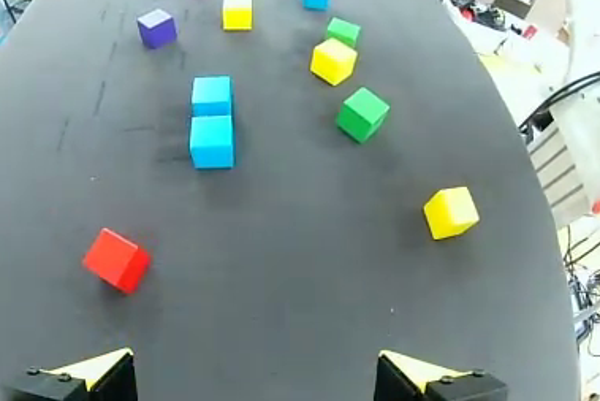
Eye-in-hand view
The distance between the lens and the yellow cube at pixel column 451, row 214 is 21.5 centimetres.
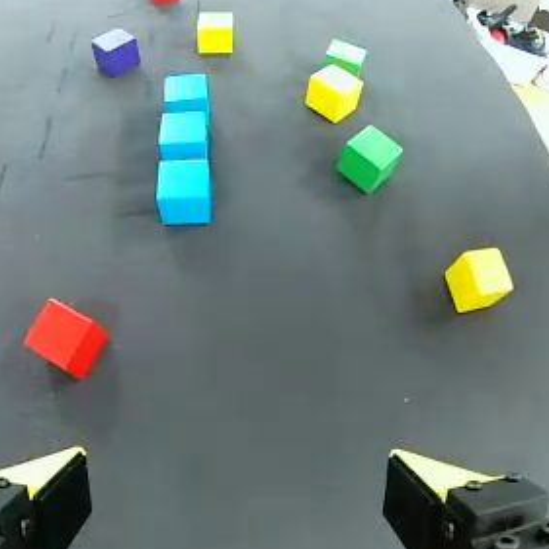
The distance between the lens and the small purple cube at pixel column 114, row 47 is 28.4 centimetres.
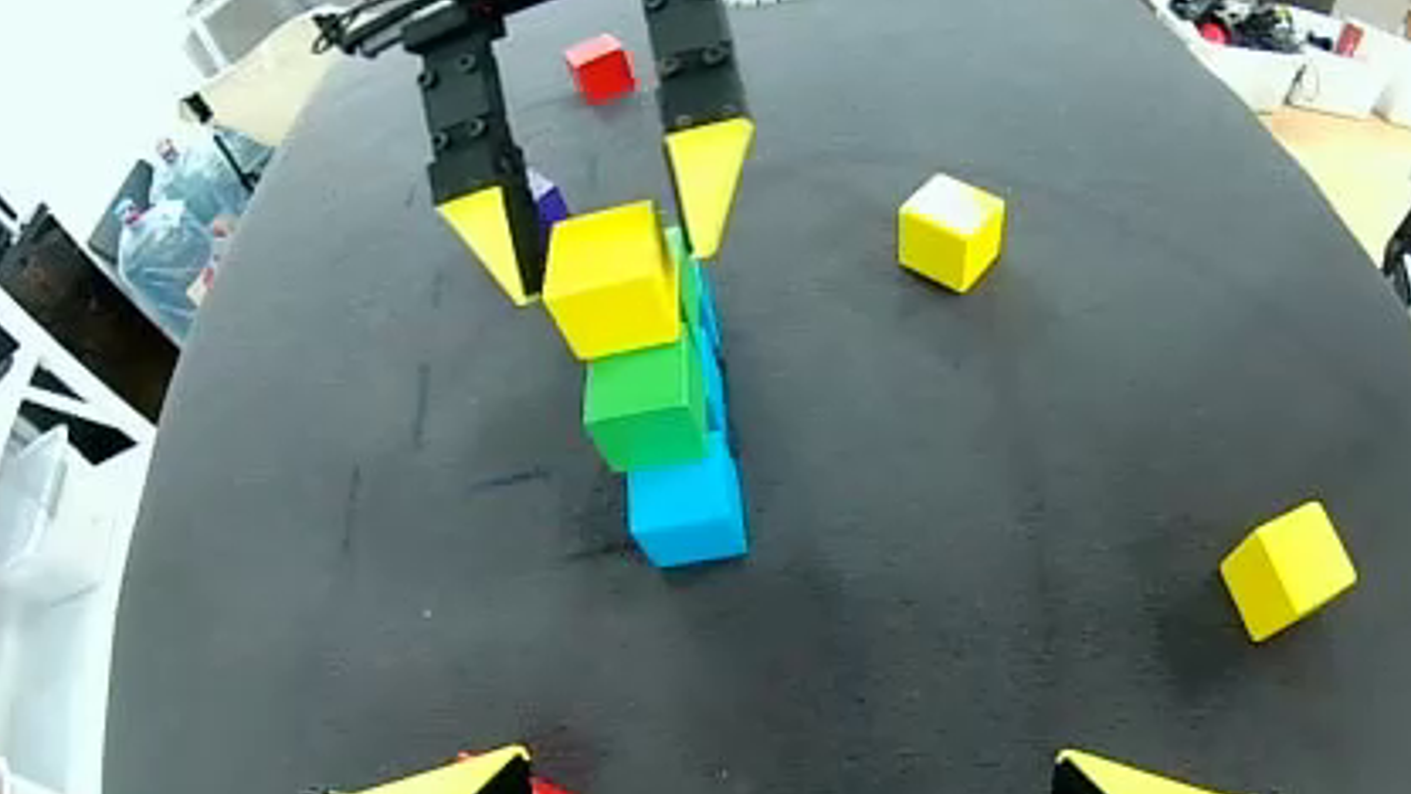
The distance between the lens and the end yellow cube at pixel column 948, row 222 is 24.4 centimetres.
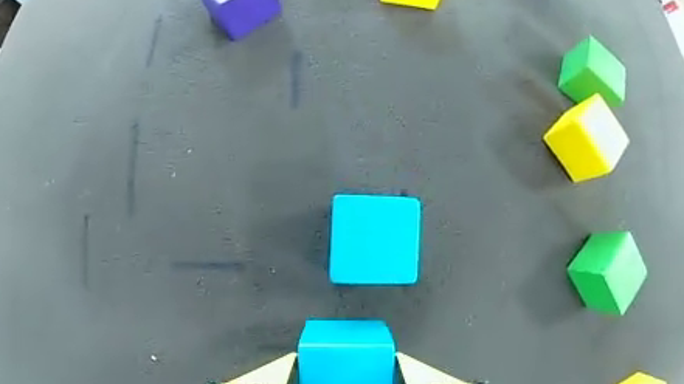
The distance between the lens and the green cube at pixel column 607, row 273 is 11.4 centimetres.
